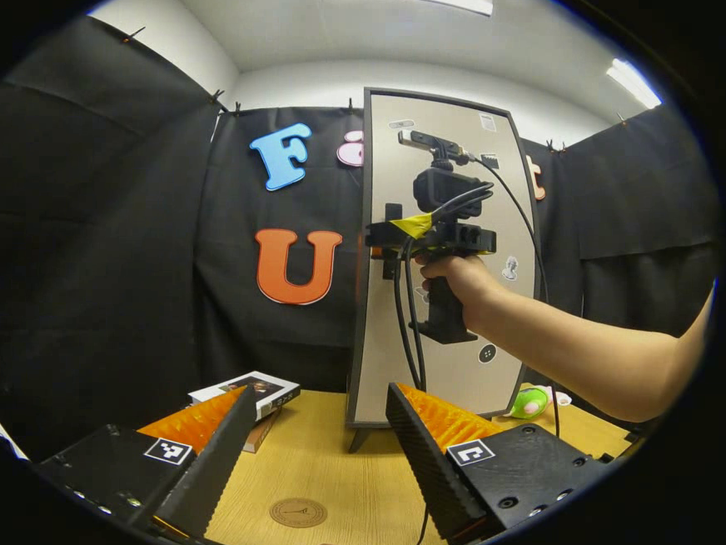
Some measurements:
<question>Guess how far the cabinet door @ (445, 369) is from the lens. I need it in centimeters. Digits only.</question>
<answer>46.7</answer>
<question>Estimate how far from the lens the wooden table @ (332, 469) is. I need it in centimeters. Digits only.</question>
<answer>41.2</answer>
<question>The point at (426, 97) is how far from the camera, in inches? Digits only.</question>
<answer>19.3</answer>
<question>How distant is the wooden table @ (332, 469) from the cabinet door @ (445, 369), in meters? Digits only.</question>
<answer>0.339</answer>
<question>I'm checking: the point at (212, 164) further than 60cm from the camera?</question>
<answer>Yes.</answer>
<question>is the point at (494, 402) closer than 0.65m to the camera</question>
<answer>Yes.</answer>
